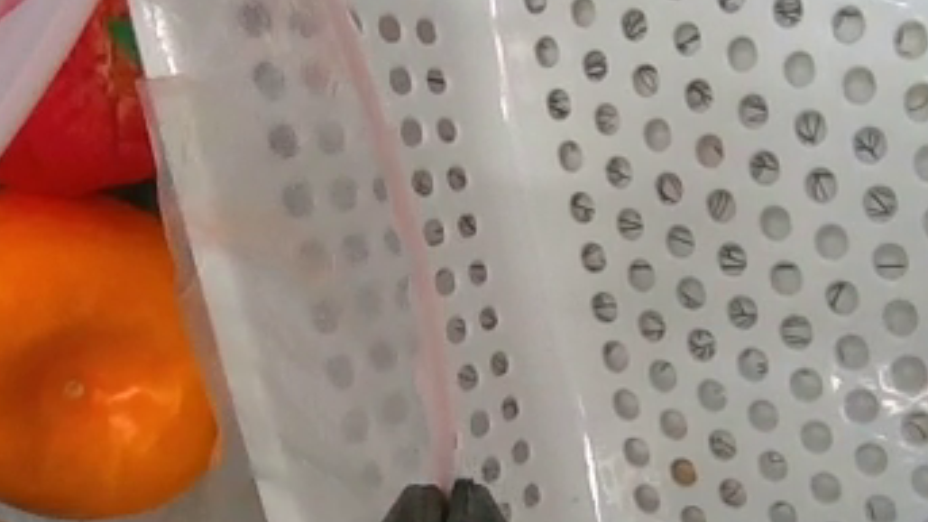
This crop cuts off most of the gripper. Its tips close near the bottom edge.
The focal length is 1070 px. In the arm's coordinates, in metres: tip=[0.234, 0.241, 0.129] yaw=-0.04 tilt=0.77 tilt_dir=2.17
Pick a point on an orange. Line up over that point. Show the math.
Orange: at (41, 361)
Going straight down, the gripper lands at: (697, 341)
Gap right in the picture ≈ -0.125 m
Gap up in the picture ≈ -0.003 m
Picture right, in the arm's axes = (cos(yaw), sin(yaw)) = (cos(-0.04), sin(-0.04)) = (0.999, -0.040)
Picture up, in the arm's axes = (-sin(yaw), cos(yaw)) = (0.040, 0.999)
Move = gap right · picture right + gap up · picture up = -0.125 · (0.999, -0.040) + (-0.003) · (0.040, 0.999) = (-0.125, 0.002) m
New position = tip + move = (0.234, 0.241) + (-0.125, 0.002) = (0.109, 0.243) m
Distance to move = √((-0.125)² + 0.002²) = 0.125 m
Lined up before the move (within 0.02 m)? 0.125 ≥ 0.02, so no
